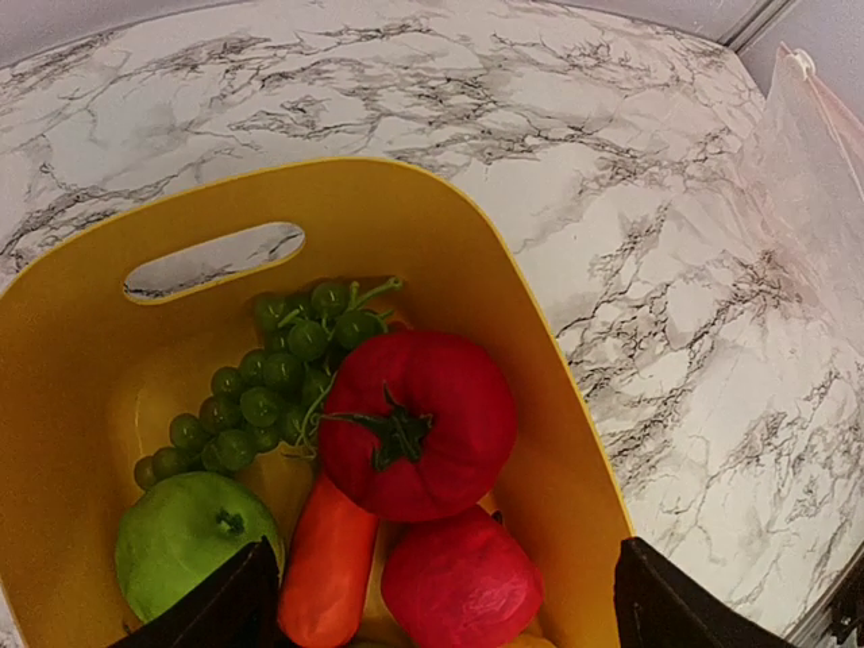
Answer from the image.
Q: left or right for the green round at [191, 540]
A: For alignment with the green round at [191, 540], the direction of travel is left.
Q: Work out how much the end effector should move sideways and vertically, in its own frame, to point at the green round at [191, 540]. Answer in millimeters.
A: The sideways and vertical offset from the gripper's axis to the green round at [191, 540] is 94 millimeters to the left and 42 millimeters down.
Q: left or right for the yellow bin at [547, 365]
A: For alignment with the yellow bin at [547, 365], the direction of travel is right.
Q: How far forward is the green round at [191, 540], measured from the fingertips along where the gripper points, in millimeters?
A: Counting only the direction the gripper points, the green round at [191, 540] is ahead of the jaw tips by 33 millimeters.
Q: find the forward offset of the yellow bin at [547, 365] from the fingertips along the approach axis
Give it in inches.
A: Moving straight along its axis, the tool tip reaches the level of the yellow bin at [547, 365] after 3 inches.
